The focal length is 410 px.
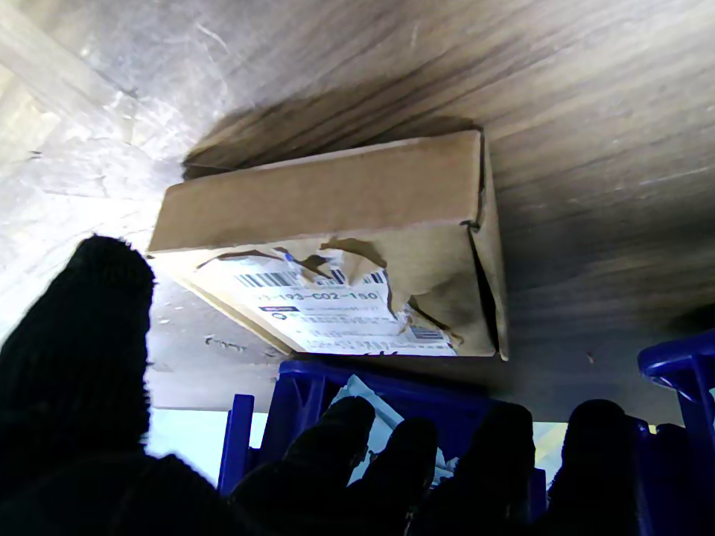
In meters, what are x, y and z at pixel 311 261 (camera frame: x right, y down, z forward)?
(-0.012, -0.002, 0.112)

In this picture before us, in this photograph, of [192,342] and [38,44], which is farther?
[192,342]

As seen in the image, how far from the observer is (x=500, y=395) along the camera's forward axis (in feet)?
1.05

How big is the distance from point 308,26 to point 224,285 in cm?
7.9

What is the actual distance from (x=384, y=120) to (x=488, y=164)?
3.1cm

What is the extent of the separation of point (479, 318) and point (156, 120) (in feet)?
0.39

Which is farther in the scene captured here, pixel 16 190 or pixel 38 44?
pixel 16 190

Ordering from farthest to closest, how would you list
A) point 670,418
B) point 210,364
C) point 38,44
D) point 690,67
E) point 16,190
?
point 210,364
point 670,418
point 16,190
point 38,44
point 690,67

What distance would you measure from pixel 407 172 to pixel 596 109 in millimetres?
49

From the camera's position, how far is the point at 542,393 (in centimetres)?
30.1

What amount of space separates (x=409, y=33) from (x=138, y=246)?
0.17 m

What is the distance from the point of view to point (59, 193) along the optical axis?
17.3 centimetres

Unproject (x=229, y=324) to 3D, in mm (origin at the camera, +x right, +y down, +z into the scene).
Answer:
(-88, 39, 283)

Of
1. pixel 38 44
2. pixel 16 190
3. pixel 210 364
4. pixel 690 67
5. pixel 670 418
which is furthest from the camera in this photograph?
pixel 210 364

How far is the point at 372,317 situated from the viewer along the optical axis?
0.14 metres

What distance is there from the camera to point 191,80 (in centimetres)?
11.3

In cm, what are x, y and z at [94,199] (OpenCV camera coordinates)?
(-10.9, -2.8, 17.3)

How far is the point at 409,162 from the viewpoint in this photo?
0.350ft

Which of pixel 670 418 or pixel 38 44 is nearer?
pixel 38 44

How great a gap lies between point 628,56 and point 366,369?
0.851ft

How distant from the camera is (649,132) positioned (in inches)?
3.99

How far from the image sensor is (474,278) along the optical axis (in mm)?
110

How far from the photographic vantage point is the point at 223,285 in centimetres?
13.3
